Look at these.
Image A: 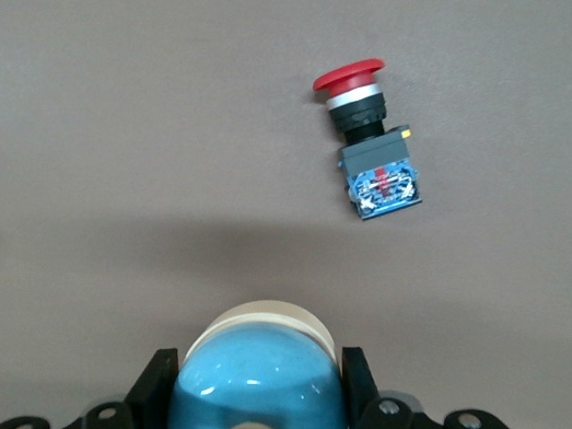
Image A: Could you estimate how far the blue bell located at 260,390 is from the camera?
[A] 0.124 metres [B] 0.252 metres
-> [A]
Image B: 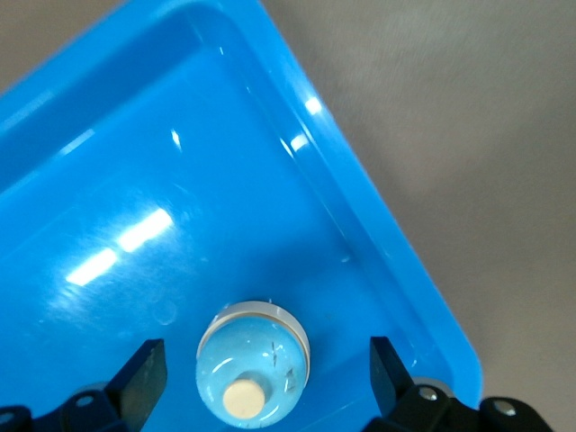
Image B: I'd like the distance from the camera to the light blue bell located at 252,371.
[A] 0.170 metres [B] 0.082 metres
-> [A]
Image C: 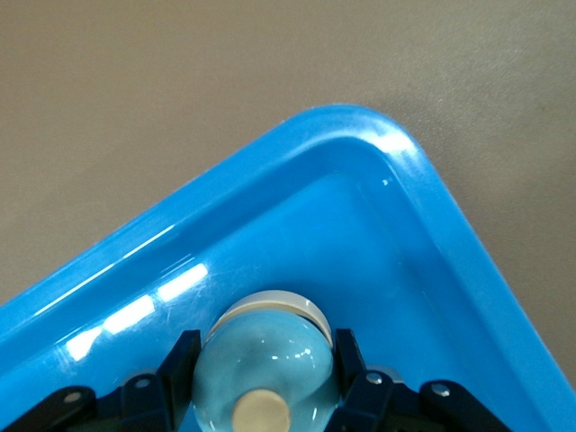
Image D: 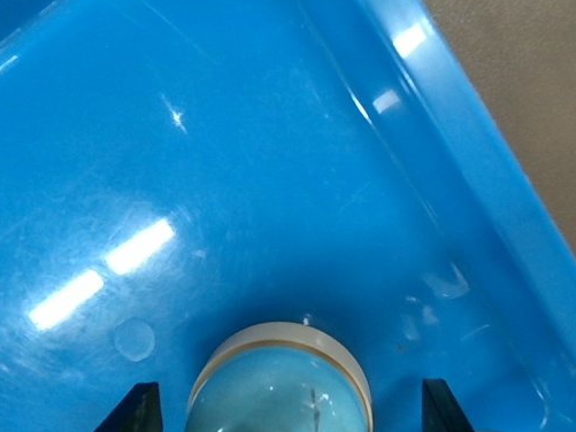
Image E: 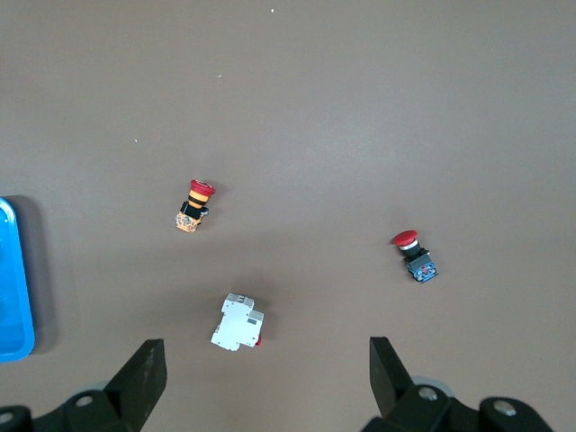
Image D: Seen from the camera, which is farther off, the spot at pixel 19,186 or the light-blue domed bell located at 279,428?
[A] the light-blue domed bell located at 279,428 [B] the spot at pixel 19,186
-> [B]
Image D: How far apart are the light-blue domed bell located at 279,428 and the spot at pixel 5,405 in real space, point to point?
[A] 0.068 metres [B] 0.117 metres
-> [B]
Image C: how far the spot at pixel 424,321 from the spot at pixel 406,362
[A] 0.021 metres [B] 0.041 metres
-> [A]
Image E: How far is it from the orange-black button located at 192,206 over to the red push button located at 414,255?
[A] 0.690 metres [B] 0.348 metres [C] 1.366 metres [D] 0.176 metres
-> [B]
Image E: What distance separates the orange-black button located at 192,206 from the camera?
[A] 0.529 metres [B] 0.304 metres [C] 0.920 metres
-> [A]
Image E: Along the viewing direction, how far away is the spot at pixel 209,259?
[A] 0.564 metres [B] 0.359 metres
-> [A]
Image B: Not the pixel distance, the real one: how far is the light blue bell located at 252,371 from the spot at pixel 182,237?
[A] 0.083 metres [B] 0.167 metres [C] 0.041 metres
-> [A]
